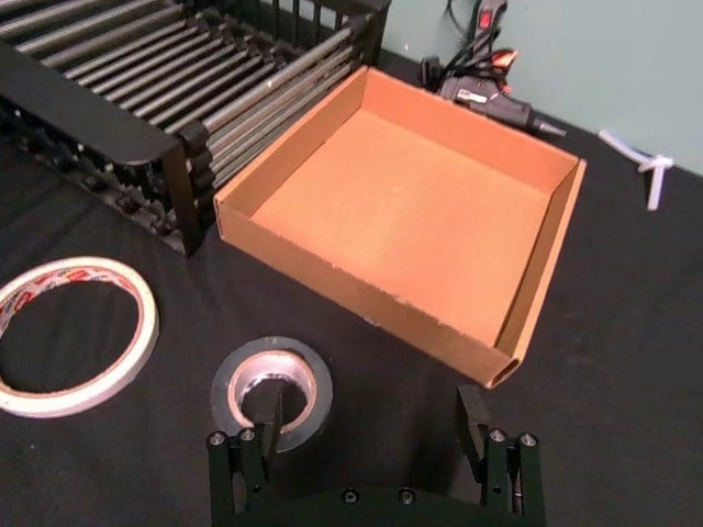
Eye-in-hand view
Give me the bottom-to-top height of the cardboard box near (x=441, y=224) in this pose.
It stands 3.8 cm high.
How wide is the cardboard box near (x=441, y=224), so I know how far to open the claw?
It's about 20.0 cm across.
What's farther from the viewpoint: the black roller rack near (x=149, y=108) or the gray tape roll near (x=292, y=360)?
The black roller rack.
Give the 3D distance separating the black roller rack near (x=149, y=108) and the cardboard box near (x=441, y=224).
approx 25.0 cm
